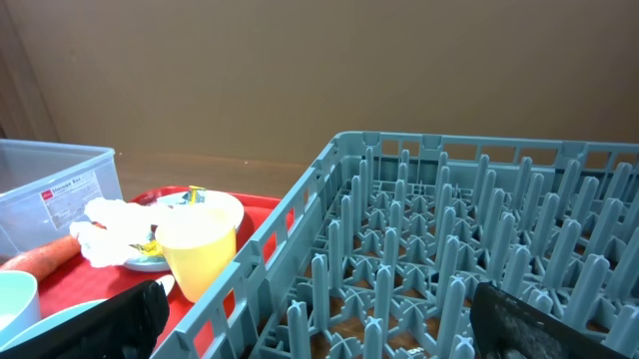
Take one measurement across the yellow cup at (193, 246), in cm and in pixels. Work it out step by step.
Actual size ≈ 7.4 cm
Opposite edges: (171, 270), (224, 213)
Size in the image = √((224 − 171)² + (270 − 213)²) = 78 px
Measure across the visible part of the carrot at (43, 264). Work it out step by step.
Actual size ≈ 3.2 cm
Opposite edges: (36, 249), (48, 274)
Size in the image = √((48 − 36)² + (274 − 249)²) = 28 px
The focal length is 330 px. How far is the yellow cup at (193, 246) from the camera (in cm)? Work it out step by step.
Depth = focal length × actual size ÷ size in the image = 330 × 7.4 ÷ 78 = 31.3 cm
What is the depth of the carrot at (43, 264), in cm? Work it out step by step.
Depth = focal length × actual size ÷ size in the image = 330 × 3.2 ÷ 28 = 37.7 cm
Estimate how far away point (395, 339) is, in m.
0.286
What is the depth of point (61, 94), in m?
0.821
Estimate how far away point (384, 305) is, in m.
0.275
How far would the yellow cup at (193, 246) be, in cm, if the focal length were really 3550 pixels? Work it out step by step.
Depth = focal length × actual size ÷ size in the image = 3550 × 7.4 ÷ 78 = 336.8 cm
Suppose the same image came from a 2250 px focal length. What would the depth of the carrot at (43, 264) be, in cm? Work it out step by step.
Depth = focal length × actual size ÷ size in the image = 2250 × 3.2 ÷ 28 = 257.1 cm
